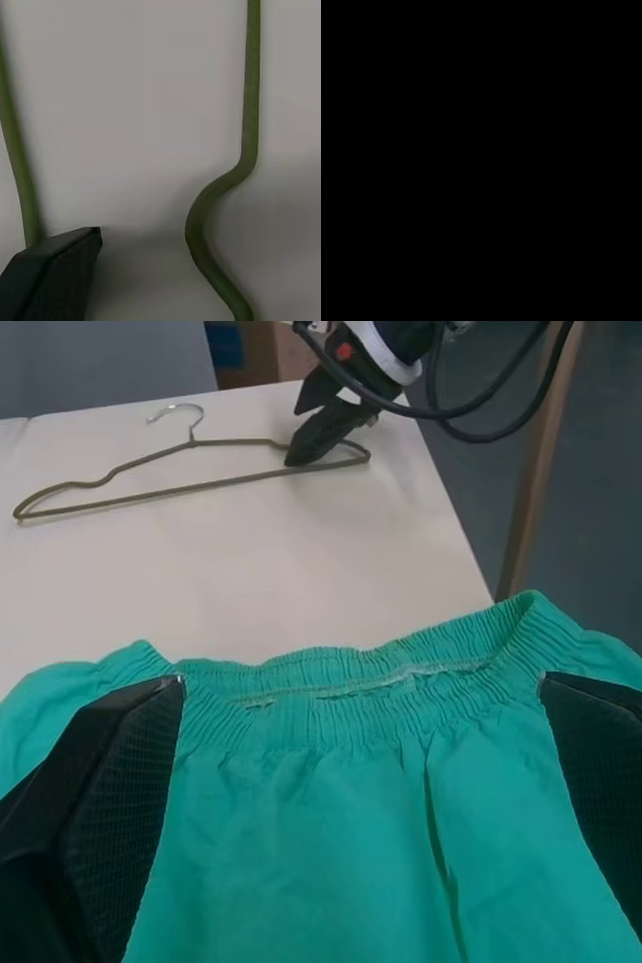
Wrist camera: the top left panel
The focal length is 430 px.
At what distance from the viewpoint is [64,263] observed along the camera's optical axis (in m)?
0.08

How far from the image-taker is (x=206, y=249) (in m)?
0.10

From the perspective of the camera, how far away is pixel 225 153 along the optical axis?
0.11 meters

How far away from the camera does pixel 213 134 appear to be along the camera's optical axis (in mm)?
112

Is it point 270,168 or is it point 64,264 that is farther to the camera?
point 270,168

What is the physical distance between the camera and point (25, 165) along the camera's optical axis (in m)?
0.11

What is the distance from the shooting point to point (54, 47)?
0.391 feet

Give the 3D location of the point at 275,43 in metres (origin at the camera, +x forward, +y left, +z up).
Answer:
(0.122, -0.033, 0.033)

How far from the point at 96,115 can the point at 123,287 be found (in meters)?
0.04

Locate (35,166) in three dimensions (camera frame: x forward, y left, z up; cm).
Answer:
(10.8, 3.0, -0.2)

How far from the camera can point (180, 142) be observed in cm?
11.1

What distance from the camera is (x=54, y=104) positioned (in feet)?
0.37

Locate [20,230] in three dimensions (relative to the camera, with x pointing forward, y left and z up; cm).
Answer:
(10.2, 3.2, -1.7)

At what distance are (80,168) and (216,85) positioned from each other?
4.2cm

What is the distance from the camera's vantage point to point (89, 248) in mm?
88

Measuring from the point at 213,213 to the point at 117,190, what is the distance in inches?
0.95

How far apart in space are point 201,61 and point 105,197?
0.04 m

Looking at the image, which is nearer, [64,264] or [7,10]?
[64,264]

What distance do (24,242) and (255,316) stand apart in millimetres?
56
